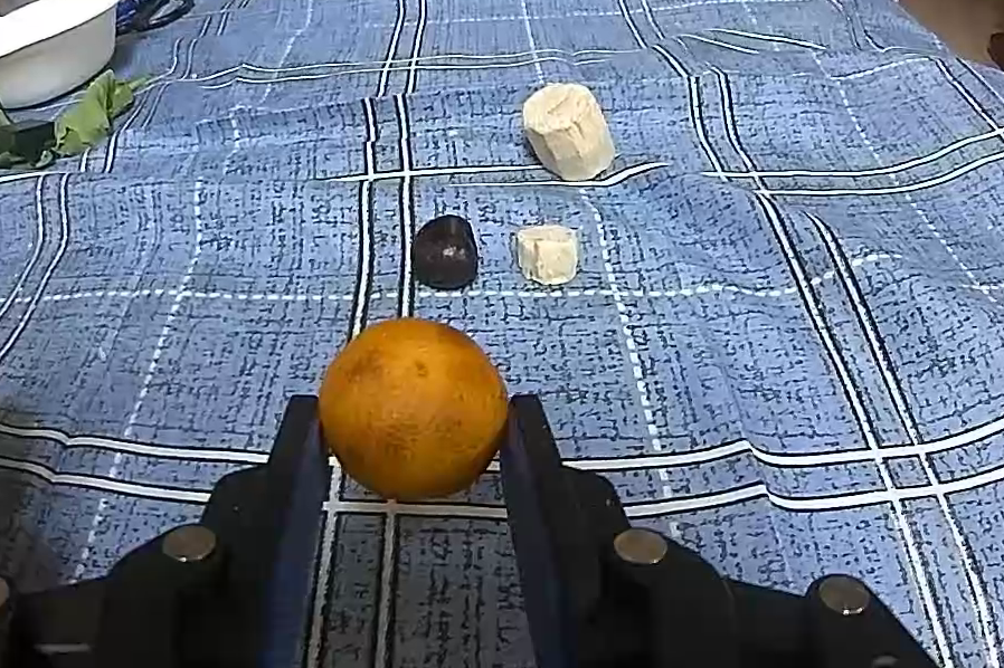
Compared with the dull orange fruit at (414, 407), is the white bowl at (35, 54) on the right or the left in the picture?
left

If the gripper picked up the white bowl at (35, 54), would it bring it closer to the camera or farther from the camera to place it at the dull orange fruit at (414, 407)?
closer

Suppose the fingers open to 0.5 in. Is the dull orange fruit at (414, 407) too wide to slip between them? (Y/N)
Y

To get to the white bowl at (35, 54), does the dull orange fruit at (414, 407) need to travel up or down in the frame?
up

